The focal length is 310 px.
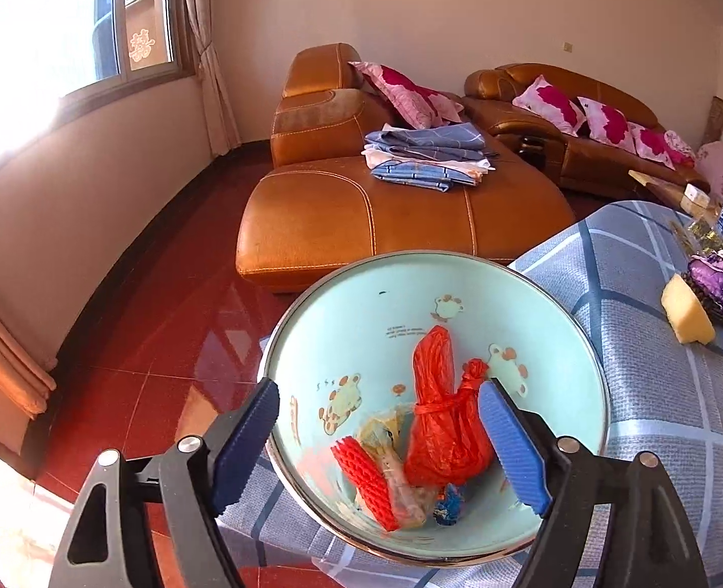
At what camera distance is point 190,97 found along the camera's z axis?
1628 mm

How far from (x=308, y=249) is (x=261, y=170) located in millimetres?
1663

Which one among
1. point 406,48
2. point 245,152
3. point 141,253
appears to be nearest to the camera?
point 141,253

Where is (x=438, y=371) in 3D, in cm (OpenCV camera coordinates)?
(7.3, 7.4, 28.5)

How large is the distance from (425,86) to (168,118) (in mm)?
1873

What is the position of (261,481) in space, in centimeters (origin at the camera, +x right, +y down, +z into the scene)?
(-12.2, 22.2, 31.1)

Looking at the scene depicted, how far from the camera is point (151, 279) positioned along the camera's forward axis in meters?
1.231

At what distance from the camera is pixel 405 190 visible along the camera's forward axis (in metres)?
0.799

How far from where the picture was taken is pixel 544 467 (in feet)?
0.198

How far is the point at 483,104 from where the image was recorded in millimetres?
1673

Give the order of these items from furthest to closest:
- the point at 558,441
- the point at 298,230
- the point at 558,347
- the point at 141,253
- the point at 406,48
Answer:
1. the point at 406,48
2. the point at 141,253
3. the point at 298,230
4. the point at 558,347
5. the point at 558,441

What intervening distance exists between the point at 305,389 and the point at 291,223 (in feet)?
2.038

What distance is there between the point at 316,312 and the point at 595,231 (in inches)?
10.94

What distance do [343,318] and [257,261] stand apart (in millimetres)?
578

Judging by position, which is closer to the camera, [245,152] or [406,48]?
[406,48]

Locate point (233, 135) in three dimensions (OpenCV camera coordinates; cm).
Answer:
(-103.6, -126.6, 212.5)

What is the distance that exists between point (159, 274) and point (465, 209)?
133.2 cm

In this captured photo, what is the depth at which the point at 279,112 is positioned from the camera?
98.2 cm

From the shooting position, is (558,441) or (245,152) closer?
(558,441)

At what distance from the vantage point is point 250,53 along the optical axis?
1.778m

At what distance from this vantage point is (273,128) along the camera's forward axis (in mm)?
979

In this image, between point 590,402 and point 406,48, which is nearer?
point 590,402

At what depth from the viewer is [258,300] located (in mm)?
1082
